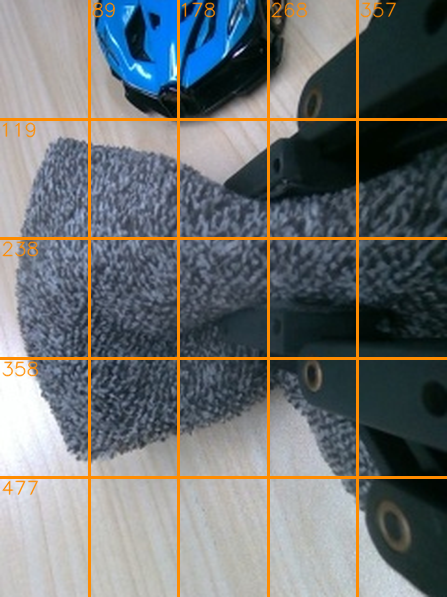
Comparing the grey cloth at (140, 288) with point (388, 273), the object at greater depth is the grey cloth at (140, 288).
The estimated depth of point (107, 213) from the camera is 8.7 centimeters.
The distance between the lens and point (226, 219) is 7.7 centimeters.
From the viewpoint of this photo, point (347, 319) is 7.4 centimeters away.
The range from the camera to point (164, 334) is 9.6 centimeters.
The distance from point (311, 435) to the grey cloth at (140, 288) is 6.7 centimeters.
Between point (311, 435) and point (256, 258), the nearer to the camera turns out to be point (256, 258).
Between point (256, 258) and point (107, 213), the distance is 3.6 centimeters.
